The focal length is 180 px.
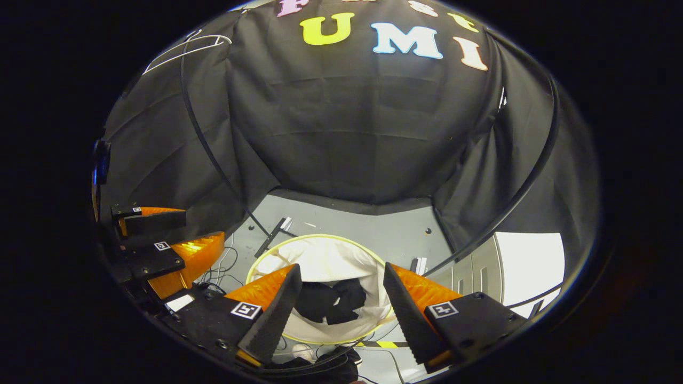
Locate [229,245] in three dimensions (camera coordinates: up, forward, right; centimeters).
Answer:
(-40.8, 100.8, -82.9)

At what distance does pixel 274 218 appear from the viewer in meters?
1.18

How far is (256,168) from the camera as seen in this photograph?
1.05 metres

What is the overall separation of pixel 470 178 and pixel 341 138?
0.86 m

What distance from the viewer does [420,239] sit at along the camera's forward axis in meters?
1.06

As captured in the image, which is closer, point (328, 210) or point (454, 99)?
point (454, 99)

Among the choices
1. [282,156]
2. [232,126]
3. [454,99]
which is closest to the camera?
[454,99]

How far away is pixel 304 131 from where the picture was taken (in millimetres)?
857

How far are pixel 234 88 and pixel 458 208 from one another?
1.63 meters

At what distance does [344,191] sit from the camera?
1212 millimetres

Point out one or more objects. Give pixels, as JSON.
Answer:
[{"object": "dark clothes", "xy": [331, 301]}]

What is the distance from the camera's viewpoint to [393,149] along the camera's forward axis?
2.872ft

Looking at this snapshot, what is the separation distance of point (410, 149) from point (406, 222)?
596mm

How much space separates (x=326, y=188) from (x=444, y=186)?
2.834ft

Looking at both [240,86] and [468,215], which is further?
[468,215]

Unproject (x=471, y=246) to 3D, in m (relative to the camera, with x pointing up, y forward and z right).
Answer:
(-0.168, 0.380, 0.383)

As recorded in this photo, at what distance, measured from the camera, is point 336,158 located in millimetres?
981

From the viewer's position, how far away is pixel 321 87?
2.178 ft
